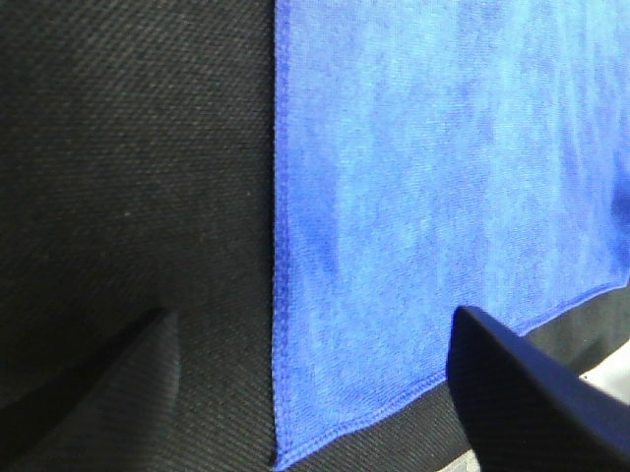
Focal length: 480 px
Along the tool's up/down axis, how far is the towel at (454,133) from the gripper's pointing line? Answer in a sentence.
The gripper's vertical error to the towel, expressed in its own frame, is 3.1cm up.

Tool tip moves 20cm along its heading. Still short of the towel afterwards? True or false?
false

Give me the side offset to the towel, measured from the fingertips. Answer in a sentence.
I need to move sideways to line up with the towel, and the move is 6.2cm right.

